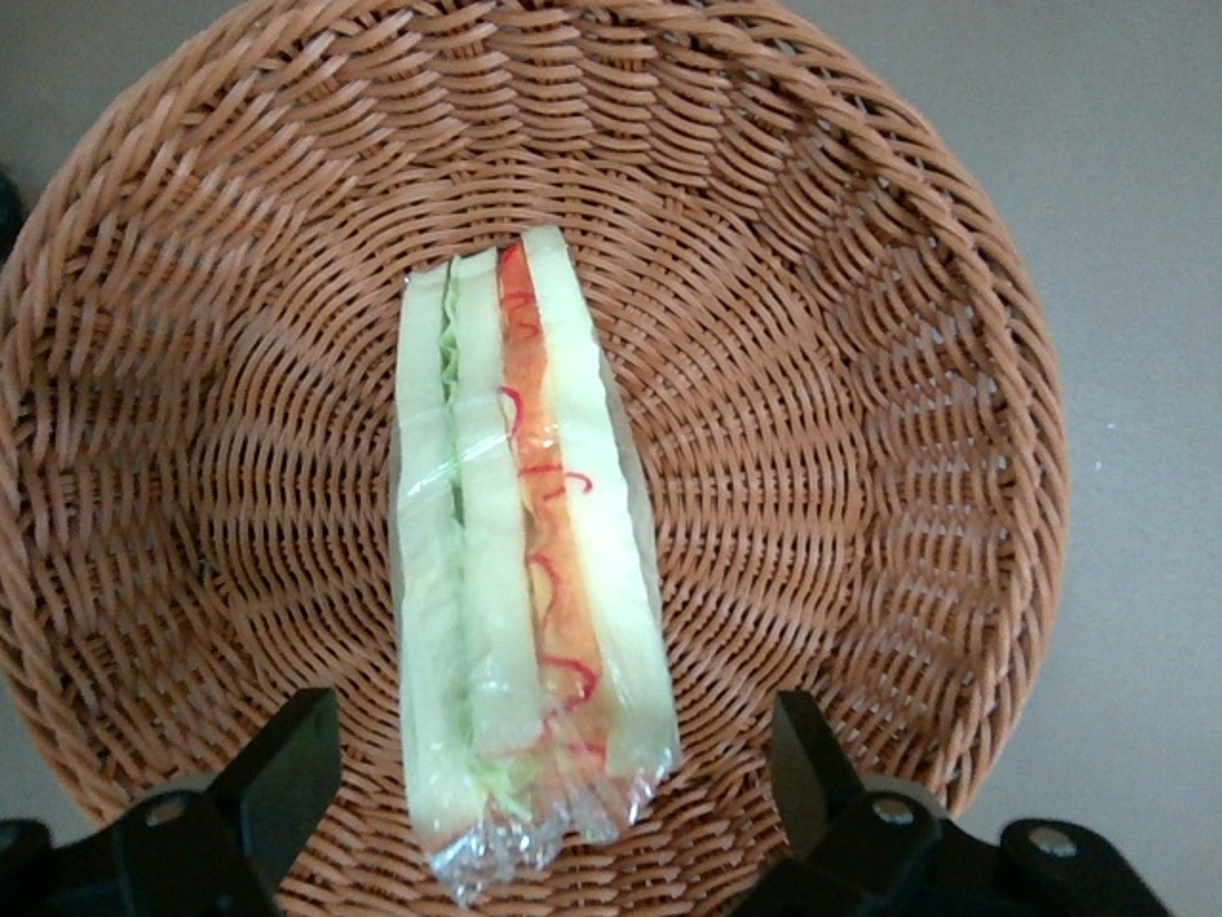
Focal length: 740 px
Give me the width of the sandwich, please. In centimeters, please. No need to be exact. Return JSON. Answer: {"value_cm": 5}
